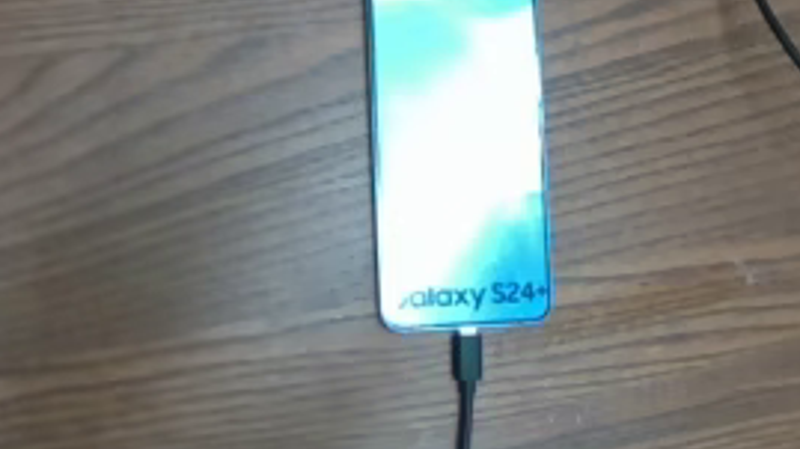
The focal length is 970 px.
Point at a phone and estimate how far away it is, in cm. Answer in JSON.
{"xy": [459, 162], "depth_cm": 42.0}
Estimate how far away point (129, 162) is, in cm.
39.5
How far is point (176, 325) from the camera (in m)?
0.396
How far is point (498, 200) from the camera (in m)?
0.424
